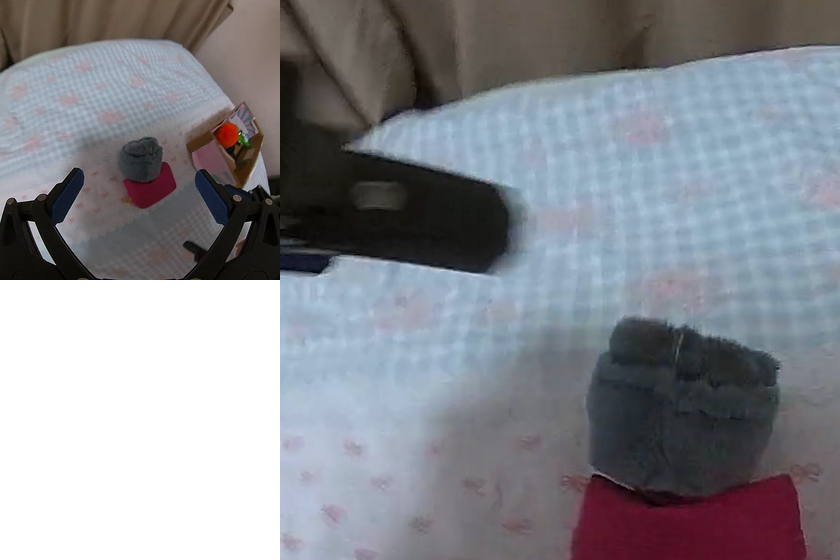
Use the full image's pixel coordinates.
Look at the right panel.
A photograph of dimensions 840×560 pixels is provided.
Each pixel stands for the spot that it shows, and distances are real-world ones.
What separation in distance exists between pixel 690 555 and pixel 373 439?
22.7 cm

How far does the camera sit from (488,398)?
1.192ft

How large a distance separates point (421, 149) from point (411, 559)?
1.357ft

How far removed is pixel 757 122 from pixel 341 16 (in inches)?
19.34

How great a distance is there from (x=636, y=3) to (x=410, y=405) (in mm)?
559

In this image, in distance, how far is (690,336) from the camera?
25.6cm

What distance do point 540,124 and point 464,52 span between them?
0.20 meters

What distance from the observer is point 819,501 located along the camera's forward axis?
26.0 centimetres

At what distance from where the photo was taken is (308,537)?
0.32 metres

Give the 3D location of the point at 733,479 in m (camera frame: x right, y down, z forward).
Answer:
(0.075, 0.085, 0.233)

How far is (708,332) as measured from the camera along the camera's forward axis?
1.162 feet

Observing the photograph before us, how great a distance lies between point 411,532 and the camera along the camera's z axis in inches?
12.03

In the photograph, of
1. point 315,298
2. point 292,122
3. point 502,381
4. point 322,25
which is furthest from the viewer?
point 322,25

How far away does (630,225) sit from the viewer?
0.44 metres

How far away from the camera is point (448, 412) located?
0.36 meters

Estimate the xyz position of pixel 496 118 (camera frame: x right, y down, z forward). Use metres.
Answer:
(-0.065, -0.162, 0.568)

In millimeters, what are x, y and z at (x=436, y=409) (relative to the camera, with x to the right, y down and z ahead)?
(-81, 81, 366)

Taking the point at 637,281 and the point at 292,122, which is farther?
the point at 637,281

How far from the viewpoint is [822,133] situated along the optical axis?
1.464ft

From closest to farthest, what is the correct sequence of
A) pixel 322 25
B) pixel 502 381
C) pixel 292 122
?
pixel 292 122 < pixel 502 381 < pixel 322 25

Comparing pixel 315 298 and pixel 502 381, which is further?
pixel 315 298

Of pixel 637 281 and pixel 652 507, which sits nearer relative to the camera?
pixel 652 507

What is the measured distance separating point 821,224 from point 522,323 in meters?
0.22
